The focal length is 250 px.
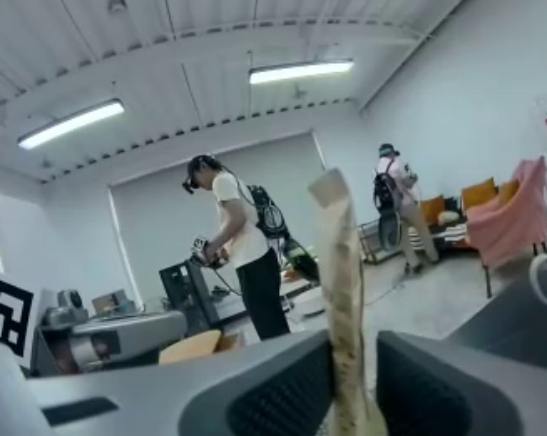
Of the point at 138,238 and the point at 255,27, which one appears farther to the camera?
the point at 138,238

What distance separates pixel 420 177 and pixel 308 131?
6.725 feet

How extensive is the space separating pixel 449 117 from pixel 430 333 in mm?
2629

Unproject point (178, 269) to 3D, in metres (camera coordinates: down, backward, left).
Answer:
(0.617, -3.134, 1.163)

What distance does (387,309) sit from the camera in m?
2.106

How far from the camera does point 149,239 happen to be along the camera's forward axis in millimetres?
4044

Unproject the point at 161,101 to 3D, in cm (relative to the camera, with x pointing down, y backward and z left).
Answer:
(-138.5, -299.9, 143.3)

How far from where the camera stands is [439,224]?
2758 mm

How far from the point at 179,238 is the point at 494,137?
4538 mm

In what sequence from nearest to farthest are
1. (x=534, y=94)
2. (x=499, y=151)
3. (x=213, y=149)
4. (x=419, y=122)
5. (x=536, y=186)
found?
(x=536, y=186) < (x=534, y=94) < (x=499, y=151) < (x=419, y=122) < (x=213, y=149)

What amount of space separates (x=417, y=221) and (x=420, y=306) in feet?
3.609

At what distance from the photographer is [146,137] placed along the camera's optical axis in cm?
374.9

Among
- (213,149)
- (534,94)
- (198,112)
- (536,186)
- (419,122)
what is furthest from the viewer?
(213,149)

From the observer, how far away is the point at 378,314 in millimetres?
2074

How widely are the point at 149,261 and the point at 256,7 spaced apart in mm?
3694

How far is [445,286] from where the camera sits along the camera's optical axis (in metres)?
1.932

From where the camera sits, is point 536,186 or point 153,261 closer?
point 536,186

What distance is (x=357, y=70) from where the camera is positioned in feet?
10.794

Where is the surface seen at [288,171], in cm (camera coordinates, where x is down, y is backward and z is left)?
(-77.7, -420.8, -23.2)

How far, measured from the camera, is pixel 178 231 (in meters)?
4.095

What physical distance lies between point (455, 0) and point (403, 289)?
10.610 feet

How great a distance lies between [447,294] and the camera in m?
1.775

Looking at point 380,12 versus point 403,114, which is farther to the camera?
point 403,114
